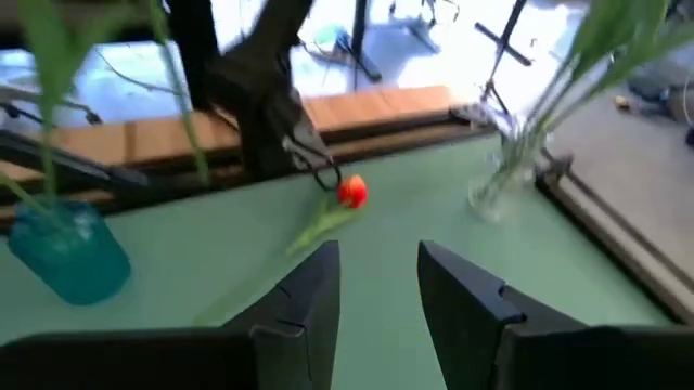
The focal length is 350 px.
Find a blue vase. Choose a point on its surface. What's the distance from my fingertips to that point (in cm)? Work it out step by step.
Where the fingertips would meet: at (388, 255), depth ≈ 10.9 cm
Blue vase: at (63, 243), depth ≈ 28.1 cm
Forward = object depth − fingertip depth = 28.1 − 10.9 = 17.2 cm
Right of the fingertips ≈ -24.5 cm
Down from the fingertips ≈ 2.0 cm
Distance = √(forward² + right² + down²) = √(17.2² + (-24.5)² + 2.0²) = 30.0 cm
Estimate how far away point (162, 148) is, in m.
0.464
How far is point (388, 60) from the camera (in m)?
2.566
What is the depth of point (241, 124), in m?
0.388
